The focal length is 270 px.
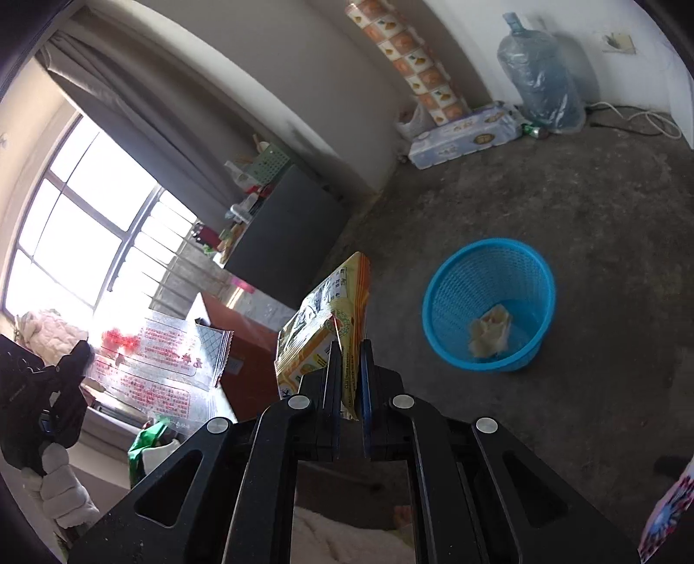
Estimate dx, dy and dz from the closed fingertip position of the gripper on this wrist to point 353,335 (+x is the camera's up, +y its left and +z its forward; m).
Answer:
(0.014, 0.001, -0.011)

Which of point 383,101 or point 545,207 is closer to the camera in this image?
point 545,207

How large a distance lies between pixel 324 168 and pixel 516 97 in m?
1.052

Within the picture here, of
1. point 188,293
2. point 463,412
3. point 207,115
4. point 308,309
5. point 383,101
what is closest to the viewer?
point 308,309

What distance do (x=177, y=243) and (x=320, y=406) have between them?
2.447 metres

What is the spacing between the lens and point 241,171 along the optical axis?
110.2 cm

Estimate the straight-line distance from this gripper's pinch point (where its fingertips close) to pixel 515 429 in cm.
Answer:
54.0

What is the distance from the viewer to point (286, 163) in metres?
1.128

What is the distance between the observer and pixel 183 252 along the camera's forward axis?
6.561ft

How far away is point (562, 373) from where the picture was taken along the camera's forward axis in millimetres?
423

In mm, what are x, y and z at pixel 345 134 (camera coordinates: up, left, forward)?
(707, 37, 1107)

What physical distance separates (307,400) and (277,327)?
4.209ft

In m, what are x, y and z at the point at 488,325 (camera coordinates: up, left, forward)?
(-0.095, -0.317, 0.569)

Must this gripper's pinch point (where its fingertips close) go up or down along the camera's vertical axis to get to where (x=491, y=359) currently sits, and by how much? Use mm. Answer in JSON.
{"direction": "down", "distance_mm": 132}

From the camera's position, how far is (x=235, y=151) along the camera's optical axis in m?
1.161

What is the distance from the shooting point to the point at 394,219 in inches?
42.66

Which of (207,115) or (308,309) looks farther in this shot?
(207,115)

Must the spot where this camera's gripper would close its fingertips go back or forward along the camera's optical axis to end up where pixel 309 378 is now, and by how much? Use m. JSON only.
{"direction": "back", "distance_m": 0.032}

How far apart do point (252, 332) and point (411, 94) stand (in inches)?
55.28

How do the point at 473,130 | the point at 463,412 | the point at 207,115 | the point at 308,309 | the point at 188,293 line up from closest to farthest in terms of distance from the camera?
the point at 308,309 → the point at 463,412 → the point at 473,130 → the point at 207,115 → the point at 188,293

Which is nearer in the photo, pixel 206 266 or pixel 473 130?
pixel 473 130

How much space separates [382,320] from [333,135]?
84.3 cm

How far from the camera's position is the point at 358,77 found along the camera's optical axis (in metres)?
1.054

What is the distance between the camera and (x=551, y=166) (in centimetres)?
65.6

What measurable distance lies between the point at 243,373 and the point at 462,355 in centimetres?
65.3

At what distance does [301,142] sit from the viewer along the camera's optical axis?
1143mm

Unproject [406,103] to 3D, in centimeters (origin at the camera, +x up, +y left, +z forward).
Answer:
(100.7, -29.2, 120.8)
